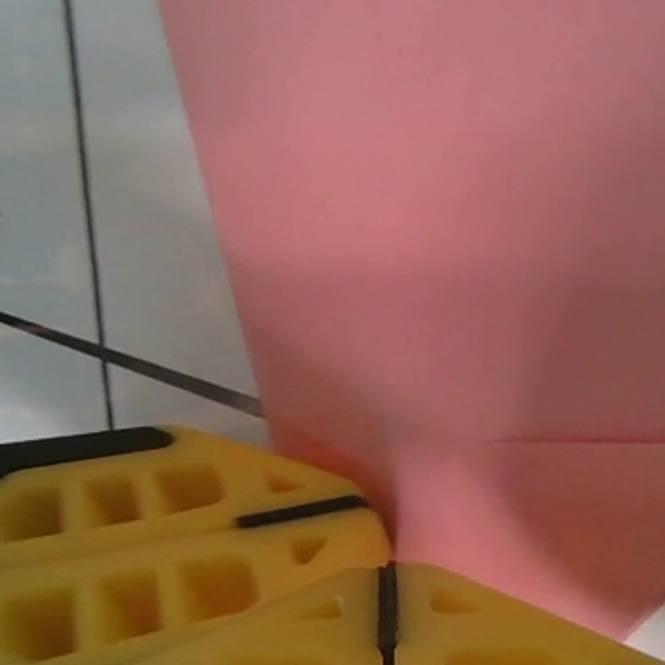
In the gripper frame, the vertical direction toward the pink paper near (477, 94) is up.
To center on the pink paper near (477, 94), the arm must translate right.
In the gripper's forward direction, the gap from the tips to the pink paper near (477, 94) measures 0.038 m.
